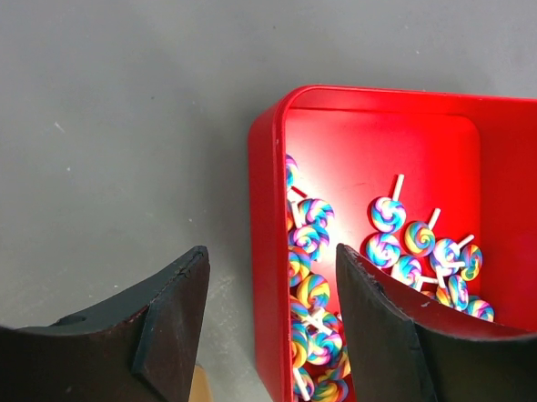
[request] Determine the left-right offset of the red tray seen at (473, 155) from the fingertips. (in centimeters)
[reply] right by 15.3 centimeters
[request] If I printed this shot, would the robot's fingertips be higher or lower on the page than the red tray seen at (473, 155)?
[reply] lower
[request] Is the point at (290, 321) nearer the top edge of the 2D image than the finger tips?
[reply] no
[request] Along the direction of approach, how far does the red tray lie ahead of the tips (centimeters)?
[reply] 12.3 centimeters
